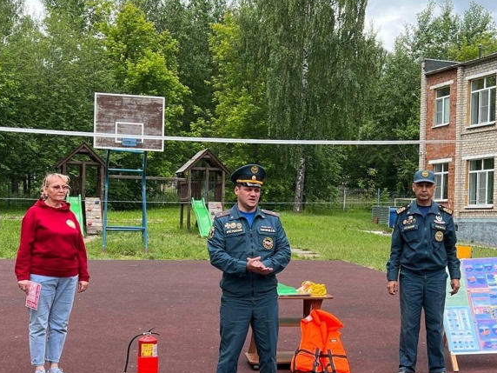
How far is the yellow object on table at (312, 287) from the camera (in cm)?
712.5
